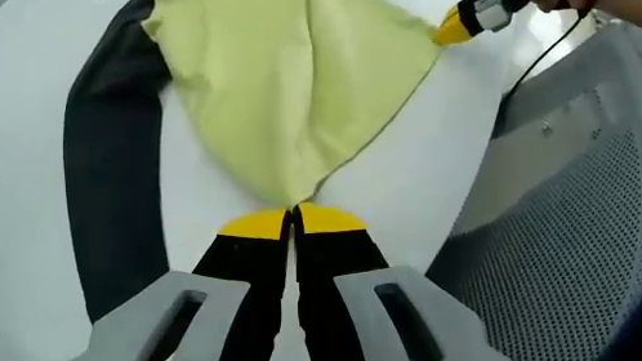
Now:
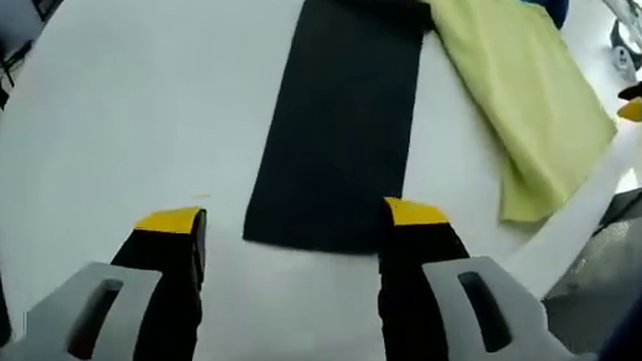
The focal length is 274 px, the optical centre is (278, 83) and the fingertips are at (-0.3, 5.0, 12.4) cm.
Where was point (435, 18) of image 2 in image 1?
[167, 64]
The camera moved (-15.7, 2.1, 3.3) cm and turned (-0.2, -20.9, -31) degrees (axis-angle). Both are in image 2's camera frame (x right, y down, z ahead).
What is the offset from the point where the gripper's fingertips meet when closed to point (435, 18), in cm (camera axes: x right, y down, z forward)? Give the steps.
In image 1: (167, 64)
Lens distortion: too large to triangulate
Depth by eye ≈ 25.2 cm
Right of the camera ≈ 16.7 cm
Down from the camera ≈ -6.9 cm
From the fingertips = (right, down, depth) - fingertips = (16.7, -6.9, 25.2) - (-0.3, 5.0, 12.4) = (17.0, -11.9, 12.8) cm
Between the fingers? no
